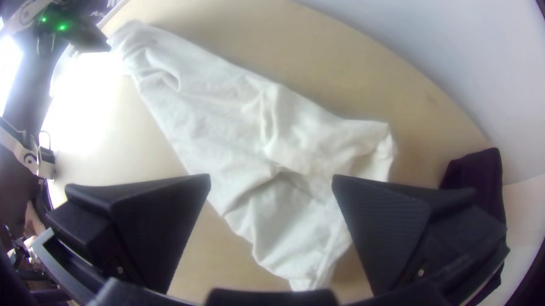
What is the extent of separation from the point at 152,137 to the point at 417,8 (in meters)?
0.523

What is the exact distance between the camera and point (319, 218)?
179mm

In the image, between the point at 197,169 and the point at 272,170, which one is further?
the point at 197,169

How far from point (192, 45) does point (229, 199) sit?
0.263m

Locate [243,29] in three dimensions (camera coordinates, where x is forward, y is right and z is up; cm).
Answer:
(30.7, -5.2, 17.7)

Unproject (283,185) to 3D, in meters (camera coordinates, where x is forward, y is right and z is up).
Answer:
(0.216, 0.011, -0.063)

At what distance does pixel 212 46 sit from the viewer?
0.300 m

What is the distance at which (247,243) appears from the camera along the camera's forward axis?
206 mm

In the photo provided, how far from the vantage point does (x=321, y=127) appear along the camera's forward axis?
185mm

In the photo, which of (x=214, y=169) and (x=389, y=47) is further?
(x=389, y=47)

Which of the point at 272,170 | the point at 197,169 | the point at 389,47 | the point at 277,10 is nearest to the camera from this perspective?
the point at 272,170

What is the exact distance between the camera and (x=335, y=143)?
17.7 centimetres

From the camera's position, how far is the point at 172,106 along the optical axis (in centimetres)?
25.0

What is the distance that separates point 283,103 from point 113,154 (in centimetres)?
30.0

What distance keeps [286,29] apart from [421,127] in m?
0.272

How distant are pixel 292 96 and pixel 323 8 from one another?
0.333m

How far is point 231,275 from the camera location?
19.3cm

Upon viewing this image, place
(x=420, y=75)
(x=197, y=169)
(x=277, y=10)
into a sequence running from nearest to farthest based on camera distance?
(x=197, y=169), (x=420, y=75), (x=277, y=10)

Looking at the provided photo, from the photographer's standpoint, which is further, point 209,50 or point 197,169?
point 209,50

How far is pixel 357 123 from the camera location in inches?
7.27

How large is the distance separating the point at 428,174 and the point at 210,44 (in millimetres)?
407

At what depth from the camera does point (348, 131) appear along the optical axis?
0.179m

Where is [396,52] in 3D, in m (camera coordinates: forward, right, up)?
(0.363, 0.288, 0.182)
